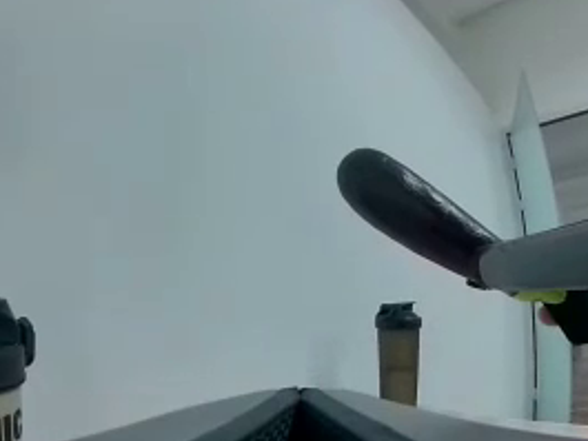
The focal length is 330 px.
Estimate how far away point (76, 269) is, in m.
0.409
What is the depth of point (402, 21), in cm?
135.4
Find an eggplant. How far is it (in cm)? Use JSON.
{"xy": [413, 209], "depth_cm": 18.8}
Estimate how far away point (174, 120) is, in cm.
55.0
